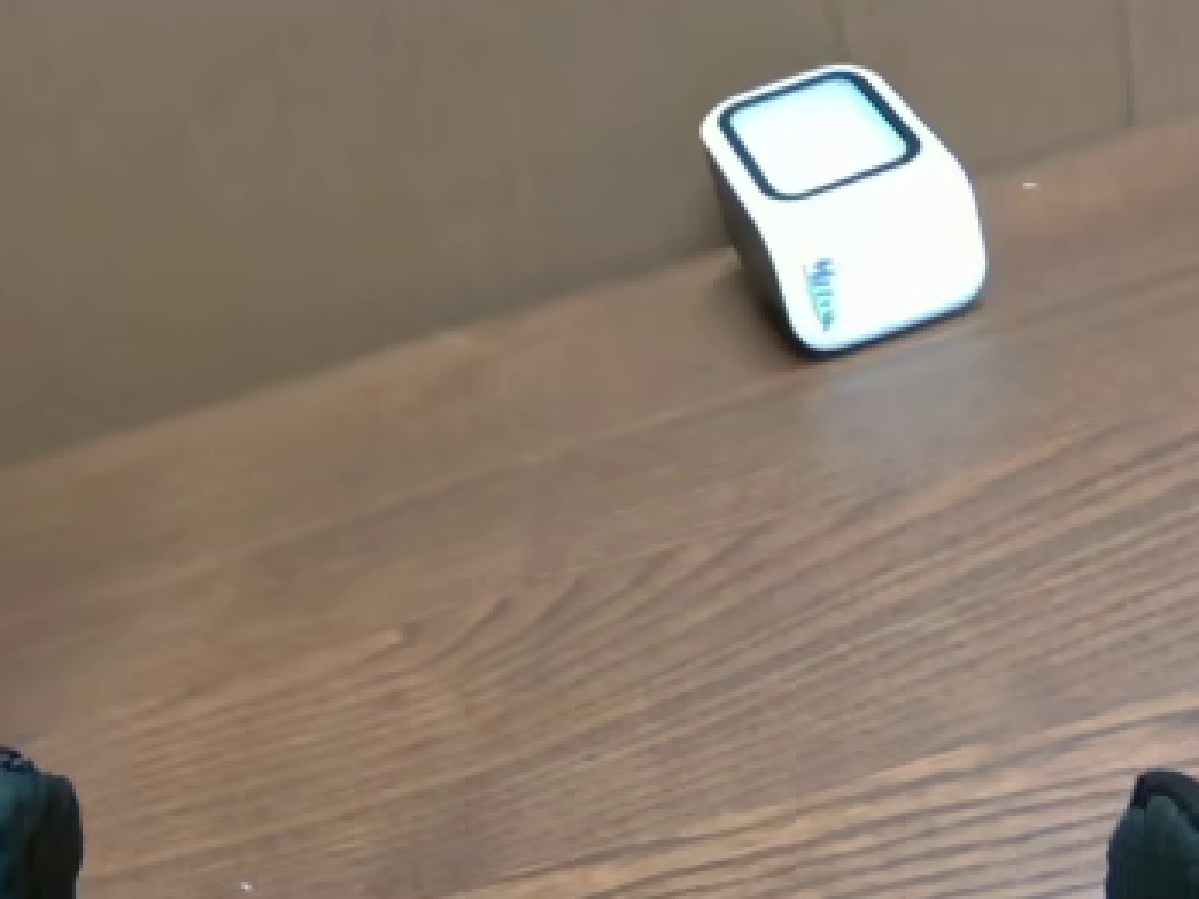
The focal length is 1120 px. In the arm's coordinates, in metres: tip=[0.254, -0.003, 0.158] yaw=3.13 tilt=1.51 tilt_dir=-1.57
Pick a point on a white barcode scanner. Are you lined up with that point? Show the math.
White barcode scanner: at (845, 191)
Where the gripper would land if lowered vertically: below the picture
Gap right in the picture ≈ 0.089 m
Gap up in the picture ≈ 0.391 m
Picture right, in the arm's axes = (cos(yaw), sin(yaw)) = (cos(3.13), sin(3.13)) = (-1.000, 0.012)
Picture up, in the arm's axes = (-sin(yaw), cos(yaw)) = (-0.012, -1.000)
Move = gap right × picture right + gap up × picture up = 0.089 × (-1.000, 0.012) + 0.391 × (-0.012, -1.000) = (-0.094, -0.390) m
New position = tip + move = (0.254, -0.003) + (-0.094, -0.390) = (0.160, -0.393) m
Distance to move = √((-0.094)² + (-0.390)²) = 0.401 m
Lined up (within 0.02 m)? 0.401 ≥ 0.02, so no
